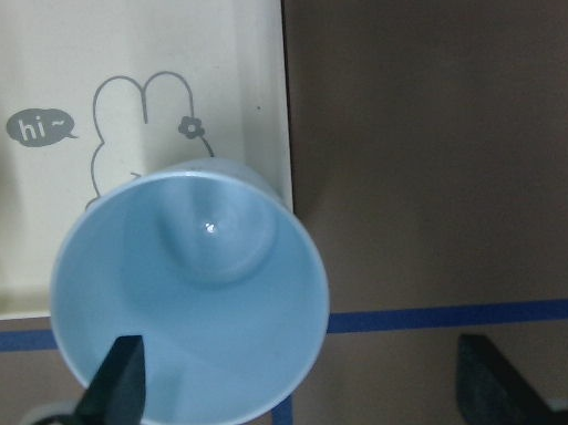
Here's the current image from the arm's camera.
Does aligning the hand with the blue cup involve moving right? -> No.
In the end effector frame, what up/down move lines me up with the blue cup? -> Up 1.2 centimeters.
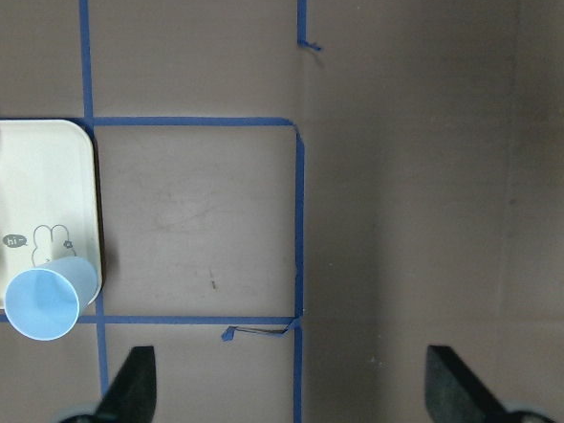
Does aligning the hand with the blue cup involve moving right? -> No.
